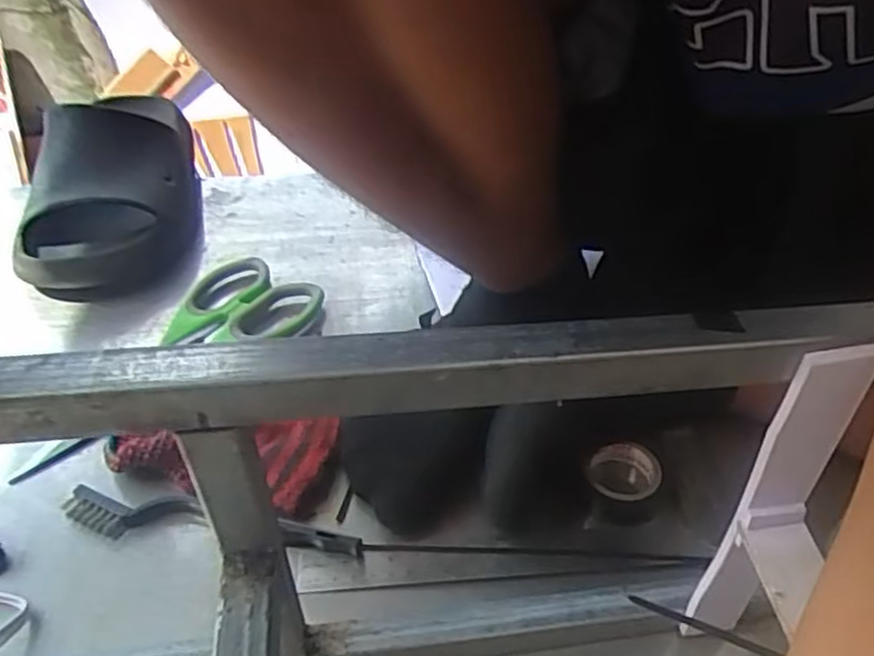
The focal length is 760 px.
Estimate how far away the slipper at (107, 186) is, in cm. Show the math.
Opposite edges: (106, 97), (106, 300)
True size across the view ≈ 16.7 cm
Apparent size = 300 - 97 = 203 px
Depth = focal length · true size / apparent size = 760 · 16.7 / 203 = 62.5 cm
